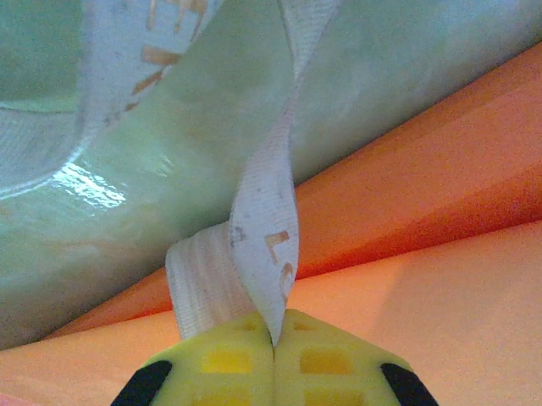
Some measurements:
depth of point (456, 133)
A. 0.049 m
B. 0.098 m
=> B.
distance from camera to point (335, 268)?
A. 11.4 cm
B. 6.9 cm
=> A.
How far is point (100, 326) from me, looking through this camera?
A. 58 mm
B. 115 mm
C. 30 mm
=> B.
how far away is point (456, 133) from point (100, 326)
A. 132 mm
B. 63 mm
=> A.
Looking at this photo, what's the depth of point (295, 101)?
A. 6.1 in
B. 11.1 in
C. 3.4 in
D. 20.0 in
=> C.
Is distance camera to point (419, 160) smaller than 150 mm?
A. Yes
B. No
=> A.
